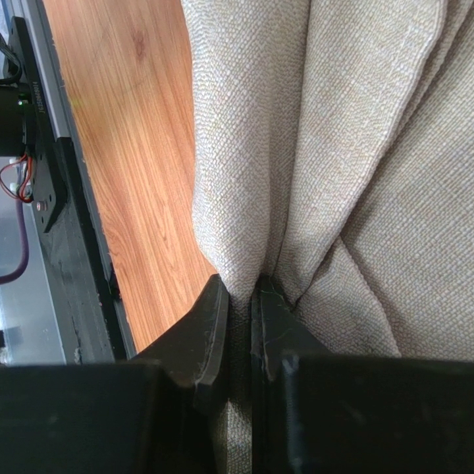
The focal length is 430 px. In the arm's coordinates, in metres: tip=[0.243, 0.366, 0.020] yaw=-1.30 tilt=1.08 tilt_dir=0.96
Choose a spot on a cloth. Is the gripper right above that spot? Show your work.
Cloth: pixel (432, 132)
Going straight down, the gripper lands at: (263, 279)
Gap right in the image ≈ 0.063 m
Gap up in the image ≈ 0.047 m
Image right, in the arm's axes = (cos(yaw), sin(yaw)) = (cos(-1.30), sin(-1.30)) = (0.267, -0.964)
Image up, in the arm's axes = (-sin(yaw), cos(yaw)) = (0.964, 0.267)
Move = gap right * image right + gap up * image up = 0.063 * (0.267, -0.964) + 0.047 * (0.964, 0.267) = (0.062, -0.048) m
New position = tip + move = (0.243, 0.366) + (0.062, -0.048) = (0.305, 0.318) m
Length of the move = sqrt(0.062^2 + (-0.048)^2) = 0.078 m
Lined up (within 0.02 m)? 0.078 >= 0.02, so no
